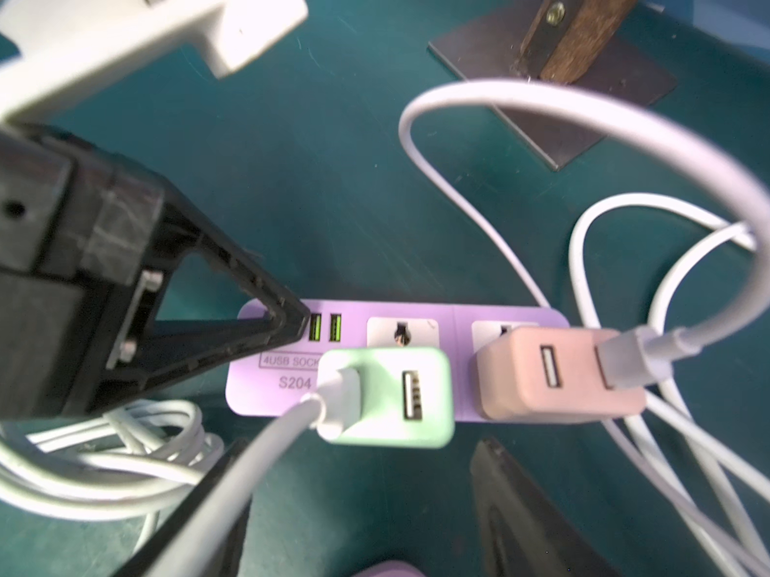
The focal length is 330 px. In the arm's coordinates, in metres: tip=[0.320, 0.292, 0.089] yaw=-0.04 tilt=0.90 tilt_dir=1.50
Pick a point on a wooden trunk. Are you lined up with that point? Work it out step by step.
Wooden trunk: pixel (568, 36)
Going straight down, the gripper lands at: (361, 453)
Gap right in the picture ≈ 0.137 m
Gap up in the picture ≈ 0.236 m
Picture right, in the arm's axes = (cos(yaw), sin(yaw)) = (cos(-0.04), sin(-0.04)) = (0.999, -0.040)
Picture up, in the arm's axes = (-sin(yaw), cos(yaw)) = (0.040, 0.999)
Move = gap right × picture right + gap up × picture up = 0.137 × (0.999, -0.040) + 0.236 × (0.040, 0.999) = (0.146, 0.230) m
New position = tip + move = (0.320, 0.292) + (0.146, 0.230) = (0.466, 0.522) m
Length of the move = √(0.146² + 0.230²) = 0.272 m
Lined up (within 0.02 m)? 0.272 ≥ 0.02, so no
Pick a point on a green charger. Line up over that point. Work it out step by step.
Green charger: pixel (382, 401)
Going straight down, the gripper lands at: (361, 453)
Gap right in the picture ≈ 0.004 m
Gap up in the picture ≈ 0.016 m
Picture right, in the arm's axes = (cos(yaw), sin(yaw)) = (cos(-0.04), sin(-0.04)) = (0.999, -0.040)
Picture up, in the arm's axes = (-sin(yaw), cos(yaw)) = (0.040, 0.999)
Move = gap right × picture right + gap up × picture up = 0.004 × (0.999, -0.040) + 0.016 × (0.040, 0.999) = (0.005, 0.016) m
New position = tip + move = (0.320, 0.292) + (0.005, 0.016) = (0.325, 0.308) m
Length of the move = √(0.005² + 0.016²) = 0.017 m
Lined up before moving (within 0.02 m)? 0.017 < 0.02, so yes
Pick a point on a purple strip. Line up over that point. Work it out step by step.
Purple strip: pixel (451, 330)
Going straight down, the gripper lands at: (361, 453)
Gap right in the picture ≈ 0.042 m
Gap up in the picture ≈ 0.051 m
Picture right, in the arm's axes = (cos(yaw), sin(yaw)) = (cos(-0.04), sin(-0.04)) = (0.999, -0.040)
Picture up, in the arm's axes = (-sin(yaw), cos(yaw)) = (0.040, 0.999)
Move = gap right × picture right + gap up × picture up = 0.042 × (0.999, -0.040) + 0.051 × (0.040, 0.999) = (0.044, 0.049) m
New position = tip + move = (0.320, 0.292) + (0.044, 0.049) = (0.364, 0.341) m
Length of the move = √(0.044² + 0.049²) = 0.066 m
Lined up before moving (within 0.02 m)? 0.066 ≥ 0.02, so no
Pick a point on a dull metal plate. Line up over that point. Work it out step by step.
Dull metal plate: pixel (633, 80)
Going straight down, the gripper lands at: (361, 453)
Gap right in the picture ≈ 0.221 m
Gap up in the picture ≈ 0.254 m
Picture right, in the arm's axes = (cos(yaw), sin(yaw)) = (cos(-0.04), sin(-0.04)) = (0.999, -0.040)
Picture up, in the arm's axes = (-sin(yaw), cos(yaw)) = (0.040, 0.999)
Move = gap right × picture right + gap up × picture up = 0.221 × (0.999, -0.040) + 0.254 × (0.040, 0.999) = (0.231, 0.245) m
New position = tip + move = (0.320, 0.292) + (0.231, 0.245) = (0.551, 0.537) m
Length of the move = √(0.231² + 0.245²) = 0.337 m
Lined up before moving (within 0.02 m)? 0.337 ≥ 0.02, so no
